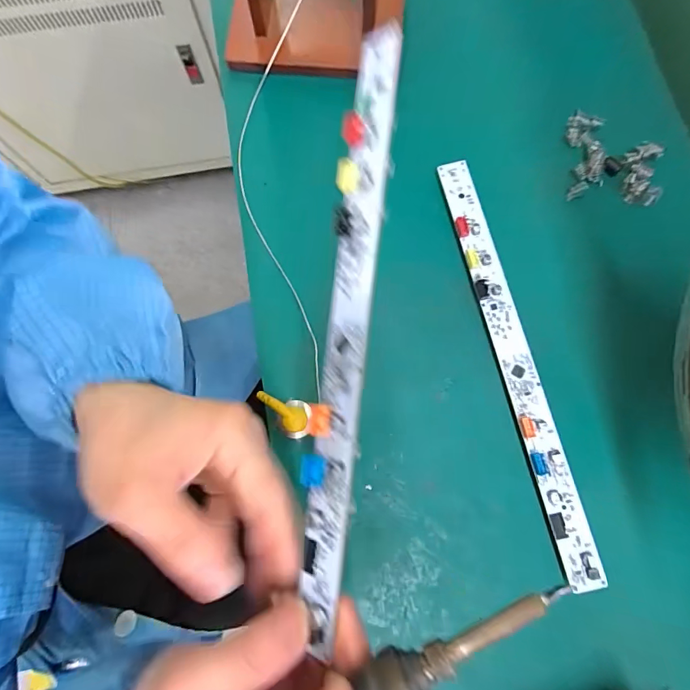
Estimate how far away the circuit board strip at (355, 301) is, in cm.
19.4
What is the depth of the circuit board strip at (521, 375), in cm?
27.4
